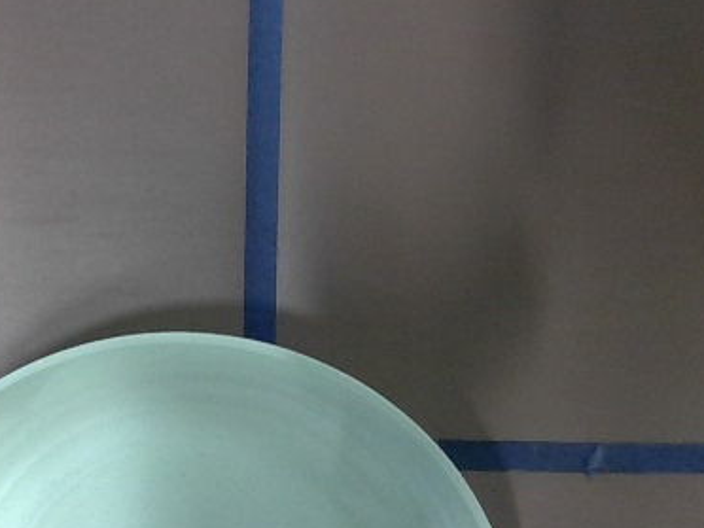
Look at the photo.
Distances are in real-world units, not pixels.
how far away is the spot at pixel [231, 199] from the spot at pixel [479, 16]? 0.092 m
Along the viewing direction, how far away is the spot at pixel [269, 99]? 0.265 m
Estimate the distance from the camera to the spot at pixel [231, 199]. 0.267 m
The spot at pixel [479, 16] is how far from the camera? 0.268 m
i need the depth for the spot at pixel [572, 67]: 0.272 m
